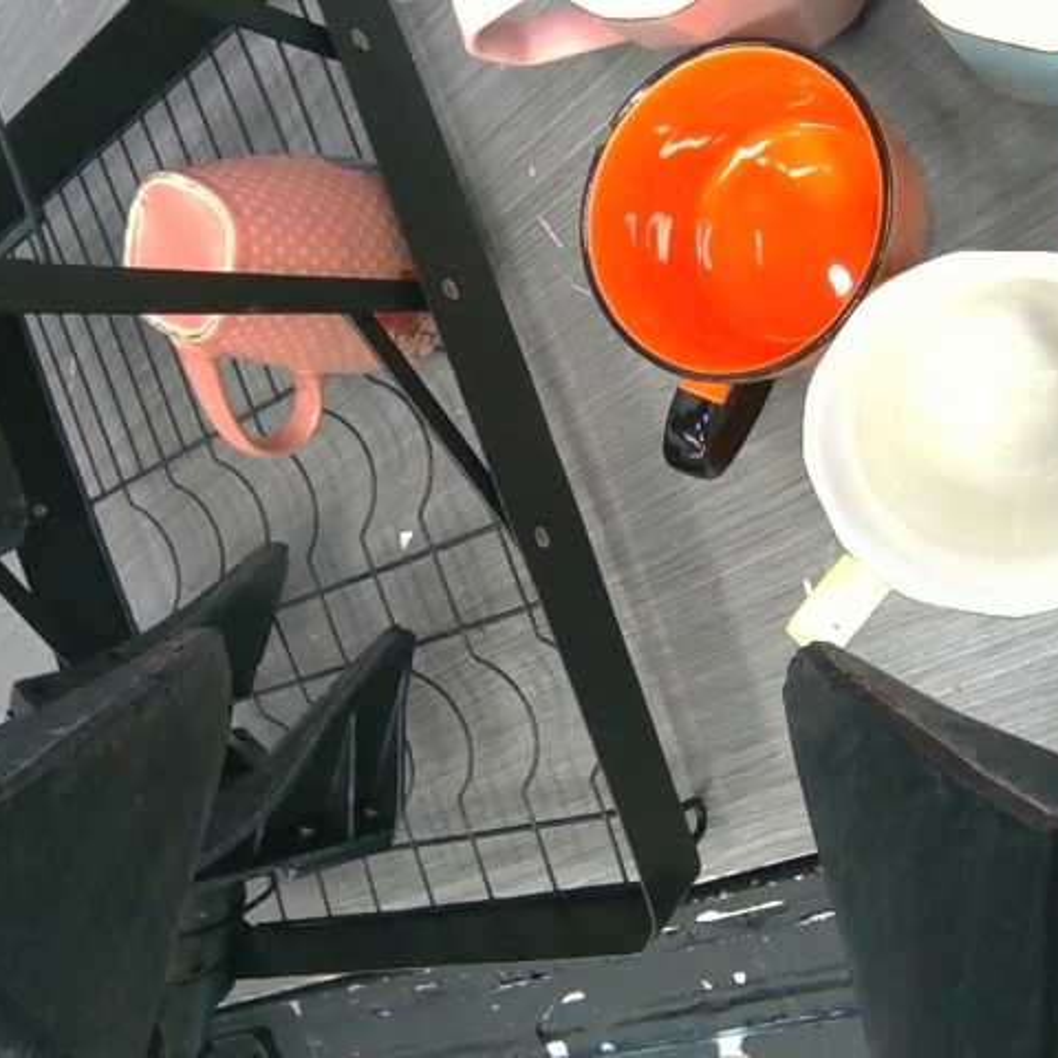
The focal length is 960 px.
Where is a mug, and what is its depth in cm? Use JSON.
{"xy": [1006, 424], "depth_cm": 29.5}
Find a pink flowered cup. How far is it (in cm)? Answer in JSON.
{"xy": [278, 214], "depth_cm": 29.7}
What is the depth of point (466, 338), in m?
0.34
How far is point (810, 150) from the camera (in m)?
0.31
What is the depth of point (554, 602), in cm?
33.7
